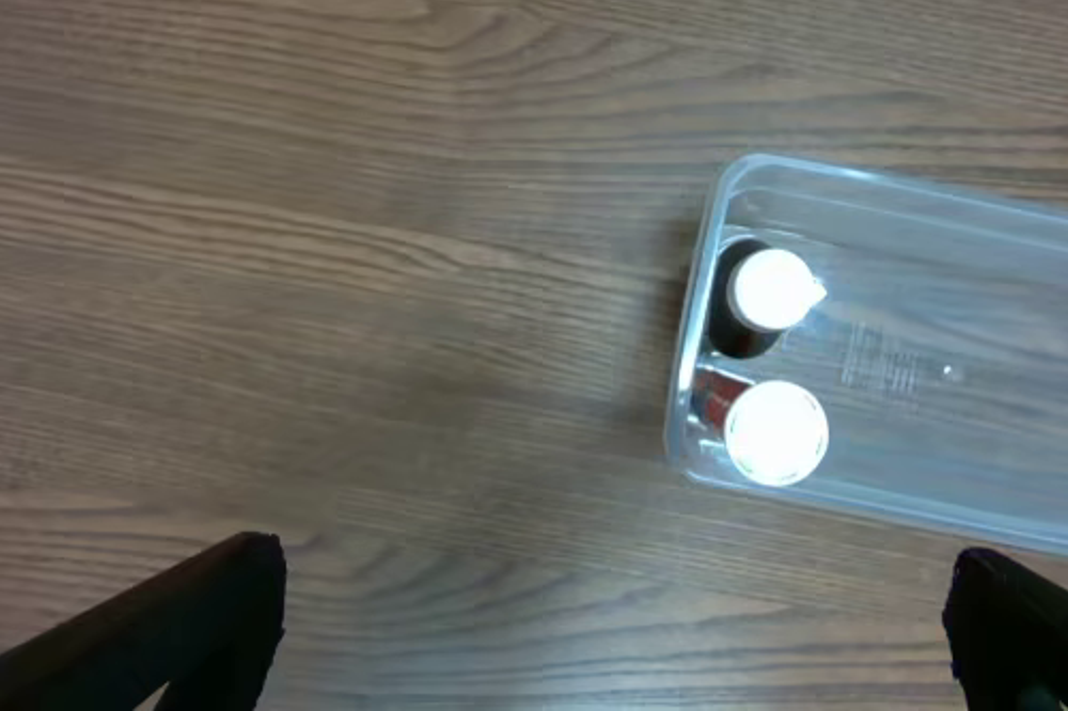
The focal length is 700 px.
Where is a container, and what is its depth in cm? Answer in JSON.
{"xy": [1034, 349], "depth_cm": 37.5}
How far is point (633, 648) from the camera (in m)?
0.361
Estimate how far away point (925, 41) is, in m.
0.377
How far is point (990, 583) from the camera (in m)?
0.085
